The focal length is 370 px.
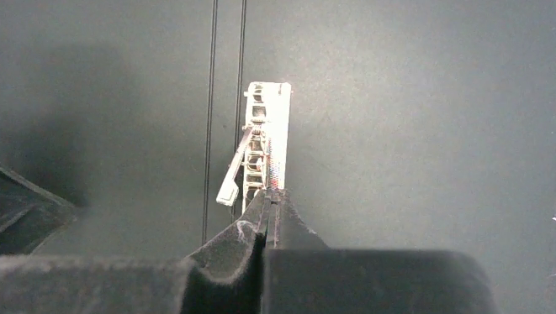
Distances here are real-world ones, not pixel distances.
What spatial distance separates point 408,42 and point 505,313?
21.6cm

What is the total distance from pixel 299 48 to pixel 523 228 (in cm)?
21.2

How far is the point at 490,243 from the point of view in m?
0.264

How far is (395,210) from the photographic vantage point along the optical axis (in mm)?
261

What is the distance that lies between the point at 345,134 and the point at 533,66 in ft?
0.478

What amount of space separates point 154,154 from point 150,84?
48 mm

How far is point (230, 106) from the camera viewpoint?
0.255 meters

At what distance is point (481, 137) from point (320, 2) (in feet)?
0.493

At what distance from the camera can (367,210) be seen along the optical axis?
0.261m

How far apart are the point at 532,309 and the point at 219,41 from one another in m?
0.305

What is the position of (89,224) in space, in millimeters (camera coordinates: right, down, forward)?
(-133, 48, 261)

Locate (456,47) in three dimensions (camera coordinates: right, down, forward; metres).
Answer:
(0.127, -0.078, 0.253)

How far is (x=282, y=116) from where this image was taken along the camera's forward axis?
9.97 inches

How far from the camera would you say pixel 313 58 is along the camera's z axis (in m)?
0.253

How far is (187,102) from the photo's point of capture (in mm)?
255

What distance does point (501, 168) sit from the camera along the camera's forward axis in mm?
259

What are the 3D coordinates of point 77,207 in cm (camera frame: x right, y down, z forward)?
(-14.1, 3.6, 26.0)

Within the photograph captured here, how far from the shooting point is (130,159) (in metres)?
0.258
